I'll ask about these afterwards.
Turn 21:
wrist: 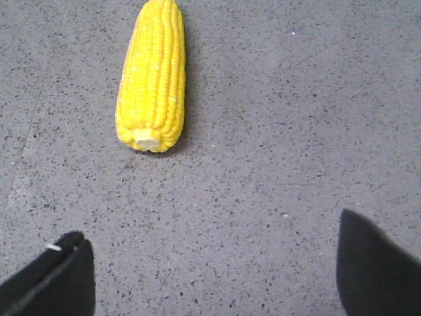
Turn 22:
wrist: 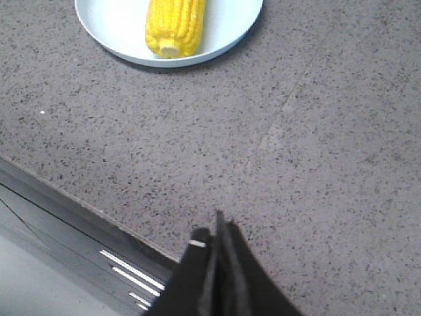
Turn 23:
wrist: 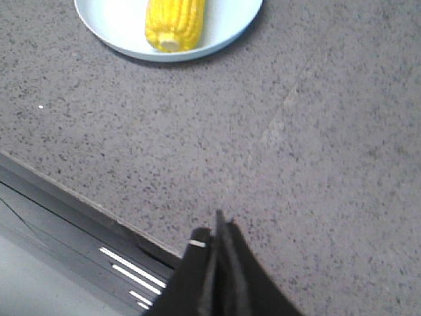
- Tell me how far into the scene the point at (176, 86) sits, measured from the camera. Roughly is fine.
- Looks like 381 mm.
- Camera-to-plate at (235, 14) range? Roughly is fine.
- Around 418 mm.
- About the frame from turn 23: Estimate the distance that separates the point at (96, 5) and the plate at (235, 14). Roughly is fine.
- Straight line: 137 mm.
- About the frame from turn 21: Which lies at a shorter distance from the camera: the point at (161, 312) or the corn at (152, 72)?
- The point at (161, 312) sits closer.
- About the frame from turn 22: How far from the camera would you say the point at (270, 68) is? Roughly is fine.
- Somewhere near 399 mm.
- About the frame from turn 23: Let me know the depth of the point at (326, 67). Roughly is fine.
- It's roughly 392 mm from the lens.
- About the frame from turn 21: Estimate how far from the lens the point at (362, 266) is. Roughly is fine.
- Maybe 103 mm.
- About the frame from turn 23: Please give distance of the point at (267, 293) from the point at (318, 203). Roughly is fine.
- I get 254 mm.
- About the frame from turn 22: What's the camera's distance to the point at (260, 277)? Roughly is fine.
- The point at (260, 277) sits about 87 mm away.
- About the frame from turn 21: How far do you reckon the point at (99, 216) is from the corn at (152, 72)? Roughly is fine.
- Close to 114 mm.
